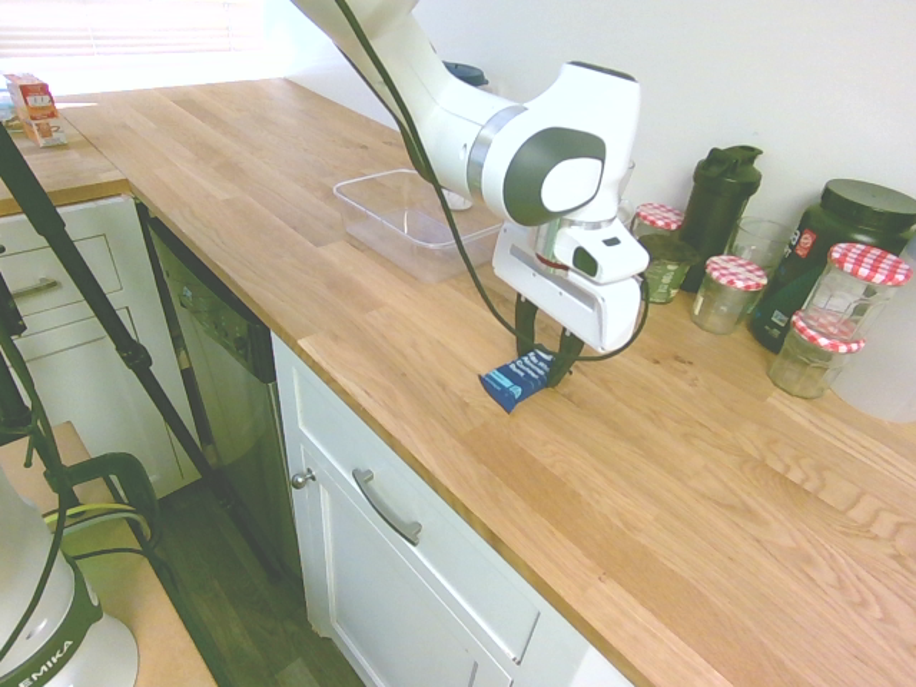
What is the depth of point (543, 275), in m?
0.61
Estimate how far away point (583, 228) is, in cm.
53.9
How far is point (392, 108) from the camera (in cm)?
47.9
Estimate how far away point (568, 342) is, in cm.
61.7
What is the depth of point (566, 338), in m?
0.62
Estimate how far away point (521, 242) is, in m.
0.63
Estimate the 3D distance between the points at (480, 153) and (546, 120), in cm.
5.8
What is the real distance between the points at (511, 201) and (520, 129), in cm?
5.6
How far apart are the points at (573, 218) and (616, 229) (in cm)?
5.5
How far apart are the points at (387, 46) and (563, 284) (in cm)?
28.8
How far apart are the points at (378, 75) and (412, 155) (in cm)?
9.9
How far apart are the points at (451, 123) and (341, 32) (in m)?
0.17
